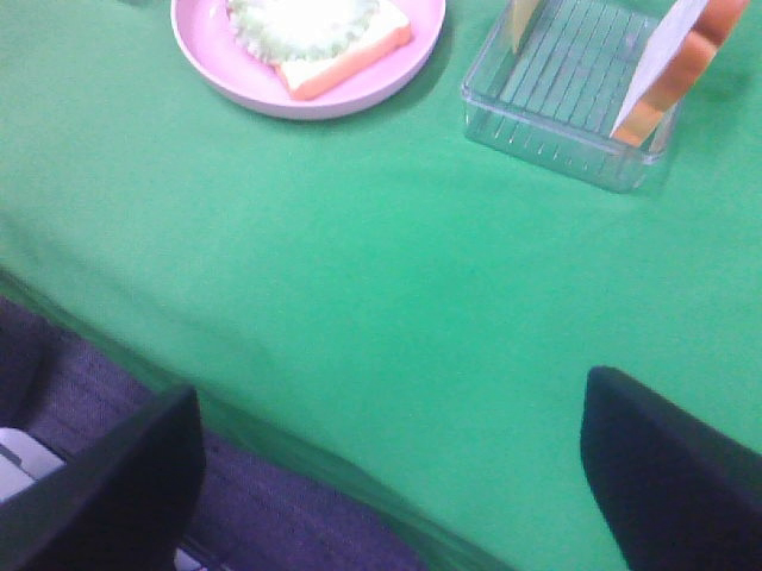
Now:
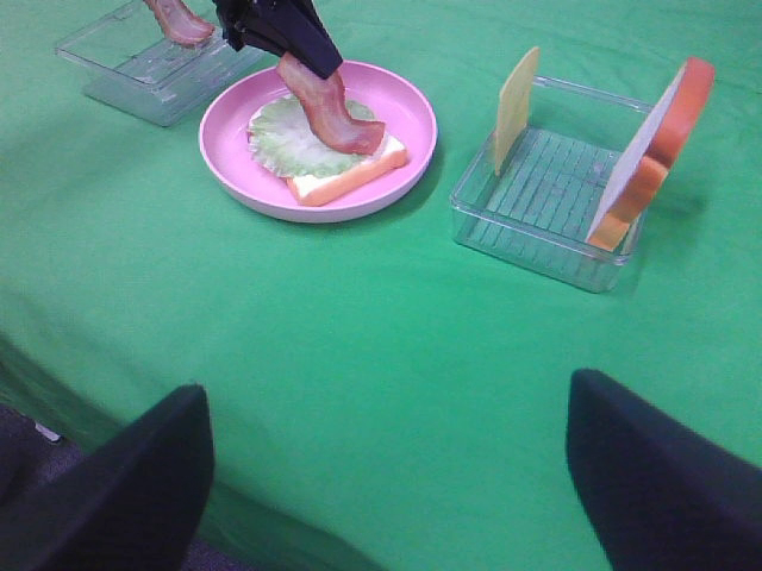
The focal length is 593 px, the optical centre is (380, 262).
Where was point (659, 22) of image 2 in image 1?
out of view
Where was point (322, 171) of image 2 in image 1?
[314, 55]
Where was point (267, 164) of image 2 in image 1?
[251, 48]
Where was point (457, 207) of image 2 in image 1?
[468, 98]
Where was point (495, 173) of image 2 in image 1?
[513, 50]
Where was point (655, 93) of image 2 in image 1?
out of view
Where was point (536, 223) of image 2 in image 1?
[556, 113]
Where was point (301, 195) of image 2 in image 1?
[292, 87]
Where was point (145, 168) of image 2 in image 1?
[115, 55]
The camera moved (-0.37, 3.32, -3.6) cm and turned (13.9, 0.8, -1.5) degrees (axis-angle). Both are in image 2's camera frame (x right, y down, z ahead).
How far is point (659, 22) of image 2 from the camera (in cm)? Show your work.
Same point in image 1: out of view, so can't triangulate
Depth: about 69.6 cm
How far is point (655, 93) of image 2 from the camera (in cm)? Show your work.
Same point in image 1: out of view, so can't triangulate
Depth: about 60.4 cm
